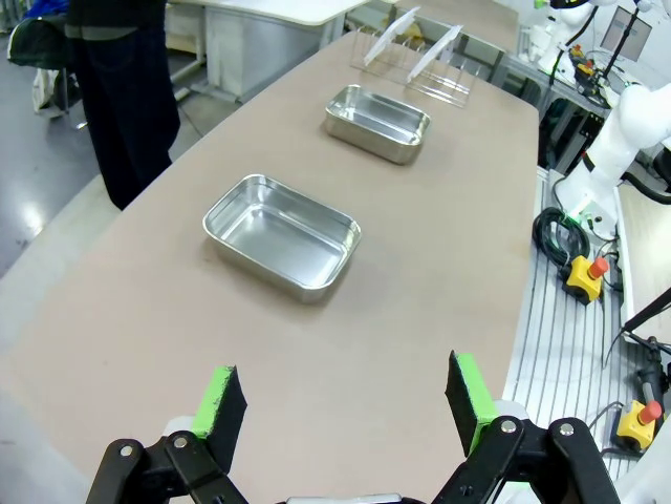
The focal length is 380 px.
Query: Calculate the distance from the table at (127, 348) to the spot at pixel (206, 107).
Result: 205.7 centimeters
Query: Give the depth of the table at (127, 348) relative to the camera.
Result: 40.5 centimeters
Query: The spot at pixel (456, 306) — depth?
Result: 51.8 centimeters
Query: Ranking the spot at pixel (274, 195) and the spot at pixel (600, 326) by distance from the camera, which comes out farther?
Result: the spot at pixel (600, 326)
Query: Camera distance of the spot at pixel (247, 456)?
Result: 36.4 centimeters
